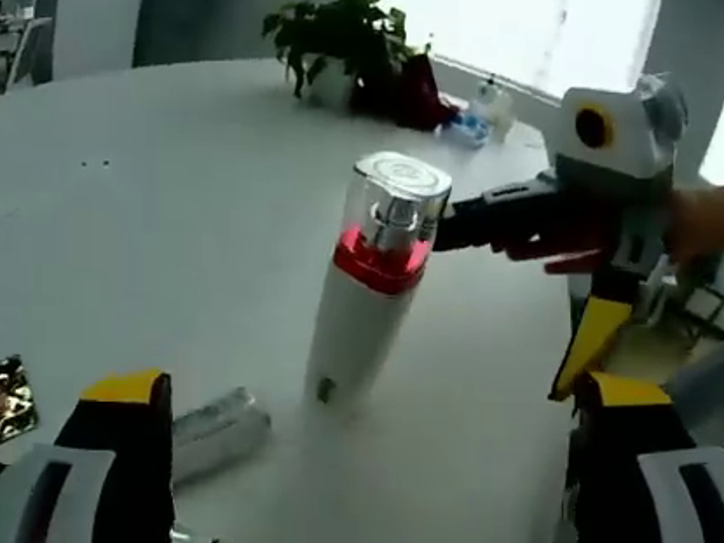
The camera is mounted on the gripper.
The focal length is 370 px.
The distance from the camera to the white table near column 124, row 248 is 0.298 m.
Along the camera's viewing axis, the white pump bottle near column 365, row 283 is 0.160 m out.
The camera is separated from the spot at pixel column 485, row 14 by 1.755 m.
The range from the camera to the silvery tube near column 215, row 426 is 0.178 m.
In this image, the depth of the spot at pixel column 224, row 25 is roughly 2.320 m.
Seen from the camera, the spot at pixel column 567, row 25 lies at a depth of 1.586 m.
